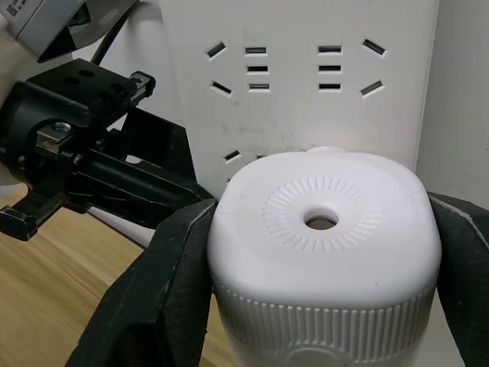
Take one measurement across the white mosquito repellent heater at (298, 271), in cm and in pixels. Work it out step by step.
Actual size ≈ 4.9 cm
Edge pixels: (211, 271), (438, 271)
Size in the image = 438 - 211 = 227 px
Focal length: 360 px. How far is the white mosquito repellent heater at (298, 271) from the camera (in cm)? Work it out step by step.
Depth = focal length * actual size / size in the image = 360 * 4.9 / 227 = 7.8 cm
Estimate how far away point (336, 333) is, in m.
0.072
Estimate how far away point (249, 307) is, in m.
0.075
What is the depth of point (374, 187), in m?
0.094
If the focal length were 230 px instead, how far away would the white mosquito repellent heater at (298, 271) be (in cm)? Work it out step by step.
Depth = focal length * actual size / size in the image = 230 * 4.9 / 227 = 5.0 cm
